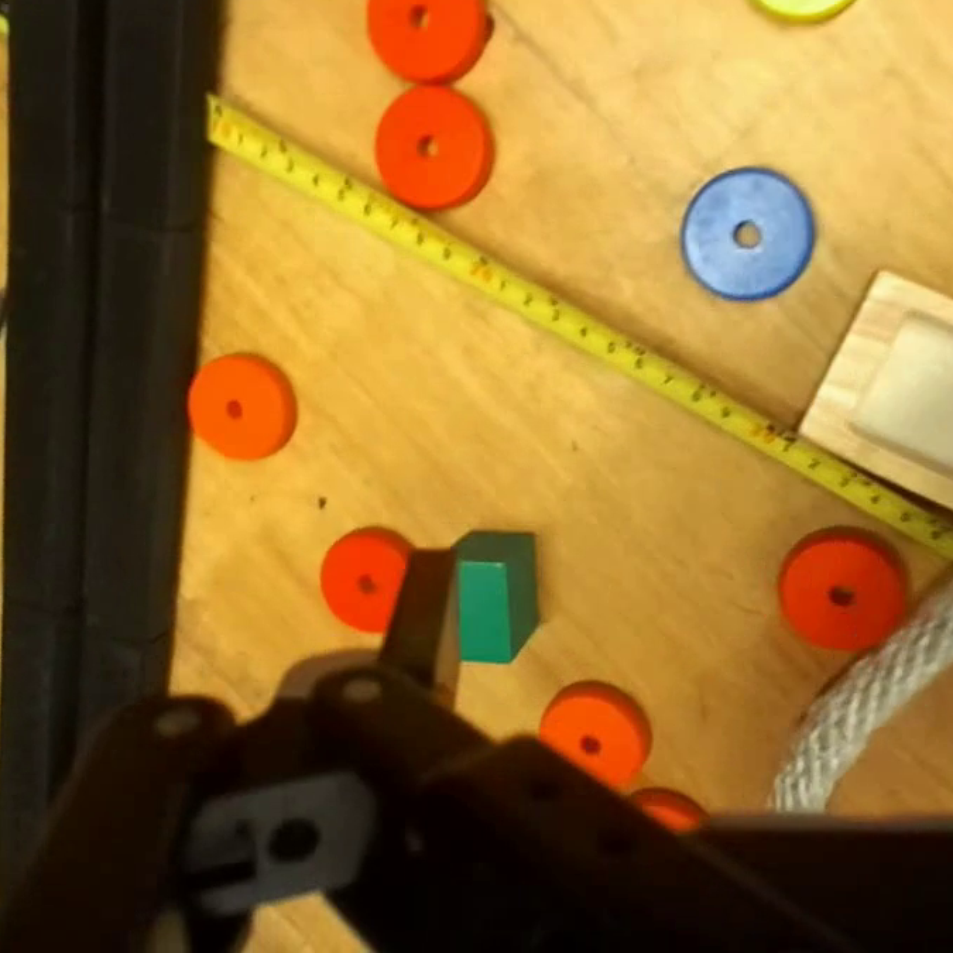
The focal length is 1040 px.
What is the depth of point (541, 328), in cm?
32.6
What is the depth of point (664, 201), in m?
0.306
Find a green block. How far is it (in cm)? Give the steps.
Pixel: (500, 595)
Opposite edges: (494, 533), (500, 663)
Apparent span = √((500 − 494)² + (663 − 533)²) = 130 px
True span ≈ 4.1 cm
Depth = focal length × true span / apparent span = 1040 × 4.1 / 130 = 32.8 cm
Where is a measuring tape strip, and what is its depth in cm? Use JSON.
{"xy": [242, 136], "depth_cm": 32.9}
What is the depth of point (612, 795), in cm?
9.1
